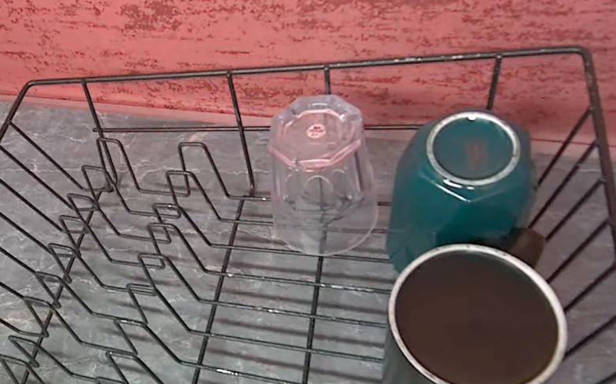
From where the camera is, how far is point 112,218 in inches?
20.27

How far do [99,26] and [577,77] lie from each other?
43.8 cm

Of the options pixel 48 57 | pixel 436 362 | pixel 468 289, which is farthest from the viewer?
pixel 48 57

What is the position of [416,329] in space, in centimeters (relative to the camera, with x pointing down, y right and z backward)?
(6.7, 5.2, -29.3)

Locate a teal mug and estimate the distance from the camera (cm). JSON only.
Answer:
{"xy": [461, 178], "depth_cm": 32.8}

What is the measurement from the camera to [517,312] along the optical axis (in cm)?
29.7

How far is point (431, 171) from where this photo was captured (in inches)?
13.09

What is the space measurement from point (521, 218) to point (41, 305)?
39.5cm

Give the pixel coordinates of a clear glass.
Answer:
(318, 178)

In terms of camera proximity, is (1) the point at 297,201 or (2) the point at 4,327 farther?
(2) the point at 4,327

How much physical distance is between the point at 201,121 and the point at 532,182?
0.346 metres

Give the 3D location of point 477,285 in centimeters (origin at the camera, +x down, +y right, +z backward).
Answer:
(4.7, 8.3, -30.7)

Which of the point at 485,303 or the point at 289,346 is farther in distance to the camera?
the point at 289,346

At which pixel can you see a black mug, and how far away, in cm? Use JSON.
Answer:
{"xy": [475, 342], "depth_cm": 29.0}

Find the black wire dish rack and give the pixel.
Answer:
(327, 75)

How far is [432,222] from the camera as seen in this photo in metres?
0.342

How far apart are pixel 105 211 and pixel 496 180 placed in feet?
1.195

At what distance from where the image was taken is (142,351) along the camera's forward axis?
424 millimetres

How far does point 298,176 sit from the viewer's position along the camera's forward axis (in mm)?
385

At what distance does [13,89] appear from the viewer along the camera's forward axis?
0.686 m

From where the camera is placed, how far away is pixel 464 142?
1.112ft
